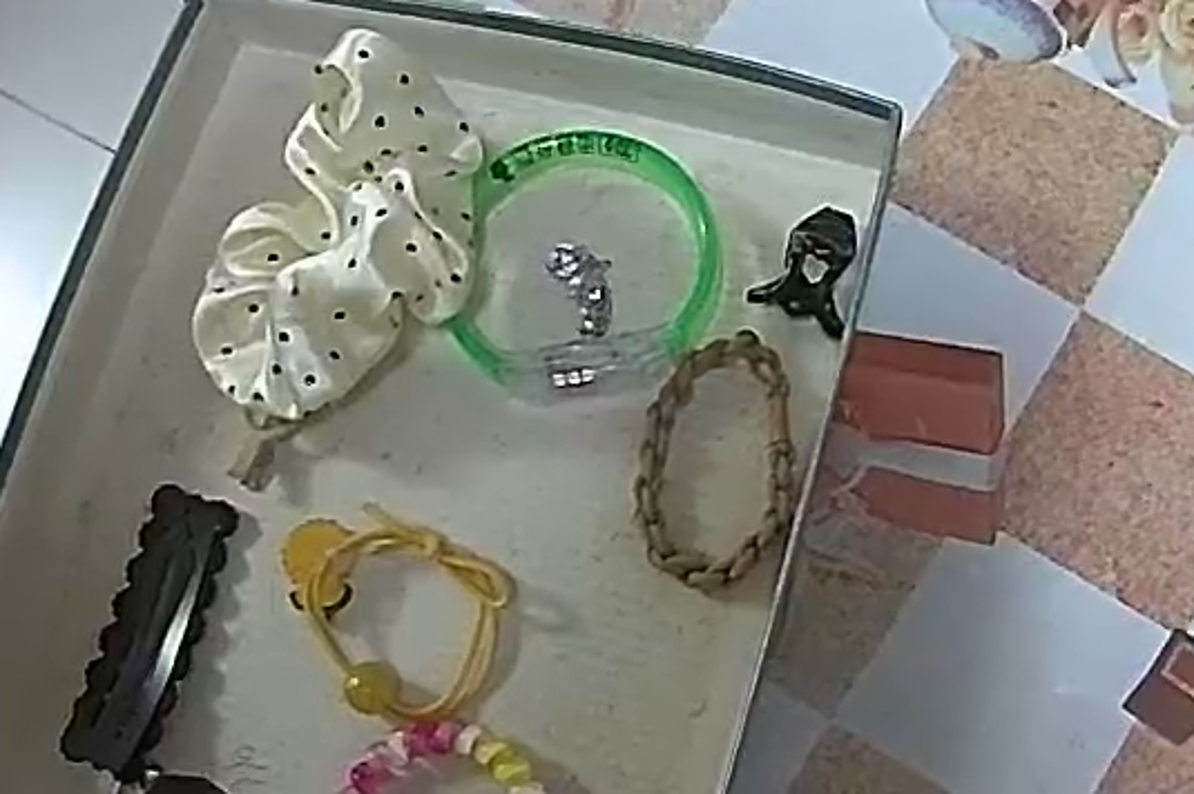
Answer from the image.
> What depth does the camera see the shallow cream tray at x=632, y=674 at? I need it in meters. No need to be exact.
0.34 meters
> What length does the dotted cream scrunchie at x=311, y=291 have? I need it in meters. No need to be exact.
0.10 meters
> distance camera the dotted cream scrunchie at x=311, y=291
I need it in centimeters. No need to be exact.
33 centimeters
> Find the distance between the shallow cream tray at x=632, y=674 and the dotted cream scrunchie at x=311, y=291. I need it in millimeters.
124 millimeters
